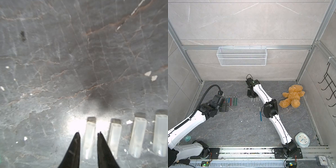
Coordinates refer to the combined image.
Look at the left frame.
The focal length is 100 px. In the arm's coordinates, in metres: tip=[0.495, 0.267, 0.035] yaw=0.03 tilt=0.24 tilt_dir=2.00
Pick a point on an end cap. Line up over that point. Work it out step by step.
End cap: at (90, 139)
Going straight down, the gripper lands at: (92, 123)
Error right in the picture ≈ -0.002 m
Error up in the picture ≈ -0.021 m
Picture right, in the arm's axes = (cos(yaw), sin(yaw)) = (cos(0.03), sin(0.03)) = (1.000, 0.030)
Picture up, in the arm's axes = (-sin(yaw), cos(yaw)) = (-0.030, 1.000)
Move = error right * picture right + error up * picture up = -0.002 * (1.000, 0.030) + (-0.021) * (-0.030, 1.000) = (-0.001, -0.021) m
Target = tip + move = (0.495, 0.267) + (-0.001, -0.021) = (0.494, 0.246) m
Length of the move = sqrt((-0.001)^2 + (-0.021)^2) = 0.021 m
Already lined up (within 0.02 m)? 0.021 >= 0.02, so no
